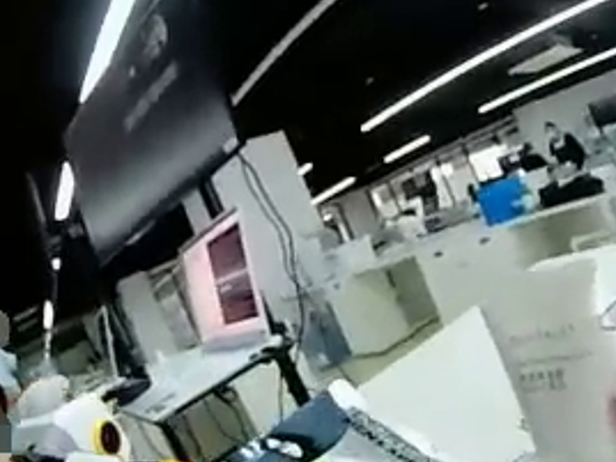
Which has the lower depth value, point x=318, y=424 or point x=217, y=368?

point x=318, y=424

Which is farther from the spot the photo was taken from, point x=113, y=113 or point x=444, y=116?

point x=444, y=116

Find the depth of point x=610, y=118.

approximately 462.9cm

